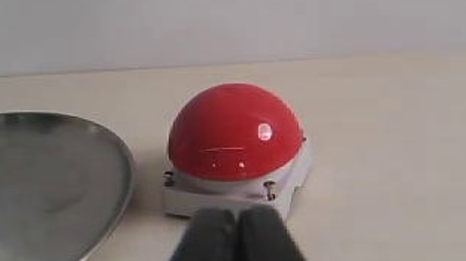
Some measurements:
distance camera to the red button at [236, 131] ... 46.5 cm
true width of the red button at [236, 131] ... 8.7 cm
